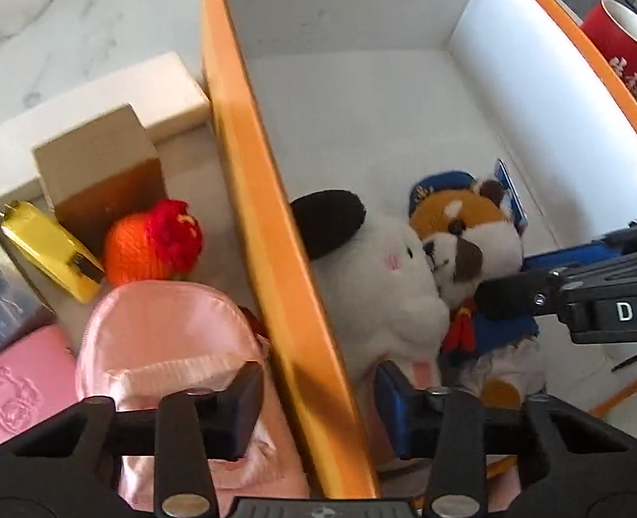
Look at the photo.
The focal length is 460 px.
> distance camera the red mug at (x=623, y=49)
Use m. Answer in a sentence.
From the lens, the red mug at (x=623, y=49) is about 0.314 m away.
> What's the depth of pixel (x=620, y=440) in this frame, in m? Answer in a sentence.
The depth of pixel (x=620, y=440) is 0.069 m.
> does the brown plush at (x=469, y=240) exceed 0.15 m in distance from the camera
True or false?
True.
